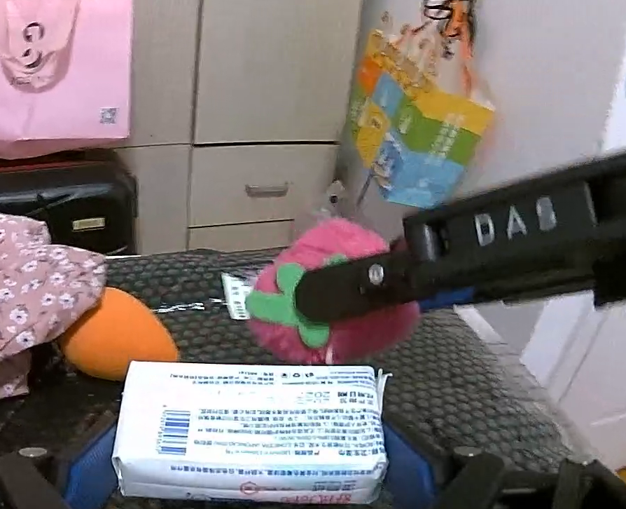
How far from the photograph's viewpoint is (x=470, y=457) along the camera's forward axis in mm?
101

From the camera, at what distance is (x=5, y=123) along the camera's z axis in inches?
27.39

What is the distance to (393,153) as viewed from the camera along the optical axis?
0.793 meters

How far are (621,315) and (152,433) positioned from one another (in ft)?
2.704

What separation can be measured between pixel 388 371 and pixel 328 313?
0.113 m

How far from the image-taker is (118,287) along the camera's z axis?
0.935 feet

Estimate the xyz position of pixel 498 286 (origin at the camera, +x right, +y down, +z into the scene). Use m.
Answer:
(0.050, 0.008, 0.133)

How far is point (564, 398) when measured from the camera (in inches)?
31.73

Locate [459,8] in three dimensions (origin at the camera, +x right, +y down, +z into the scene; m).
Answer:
(0.239, -0.387, 0.740)

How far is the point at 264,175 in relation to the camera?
114.4 centimetres

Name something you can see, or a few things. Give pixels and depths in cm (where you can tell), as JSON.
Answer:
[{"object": "pink paper tote bag", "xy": [36, 74], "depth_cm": 70.8}, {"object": "crumpled pink floral cloth", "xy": [8, 306], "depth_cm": 18.1}, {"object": "black hard-shell suitcase", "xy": [29, 211]}, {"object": "smooth orange egg-shaped plush", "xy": [117, 334], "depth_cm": 20.5}, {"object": "dark honeycomb-textured mat", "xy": [449, 390], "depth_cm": 25.8}]

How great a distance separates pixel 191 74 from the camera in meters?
0.957

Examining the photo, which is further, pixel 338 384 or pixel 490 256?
pixel 338 384

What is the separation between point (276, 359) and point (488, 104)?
2.023 feet

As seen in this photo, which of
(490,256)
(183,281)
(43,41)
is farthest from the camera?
(43,41)

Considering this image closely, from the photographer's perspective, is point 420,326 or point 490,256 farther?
point 420,326

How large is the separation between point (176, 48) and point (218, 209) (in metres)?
0.367

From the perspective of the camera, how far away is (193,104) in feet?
3.243
